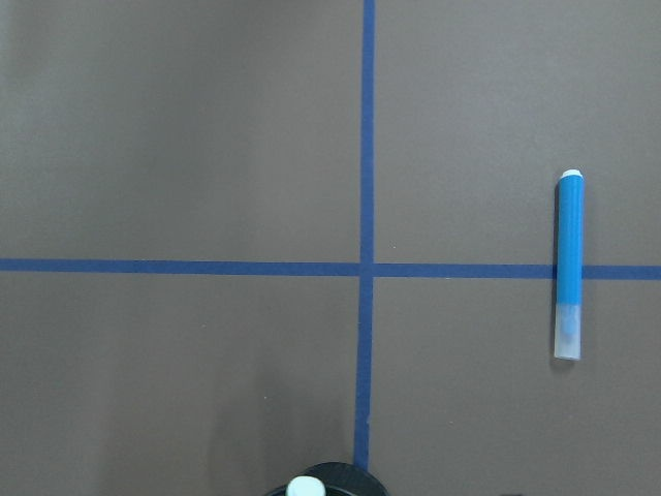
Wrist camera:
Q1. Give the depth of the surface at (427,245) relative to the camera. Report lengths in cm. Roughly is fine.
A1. 35 cm

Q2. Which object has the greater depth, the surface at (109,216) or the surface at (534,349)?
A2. the surface at (109,216)

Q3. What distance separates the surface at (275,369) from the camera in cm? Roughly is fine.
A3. 34 cm

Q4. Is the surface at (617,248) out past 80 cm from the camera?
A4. no

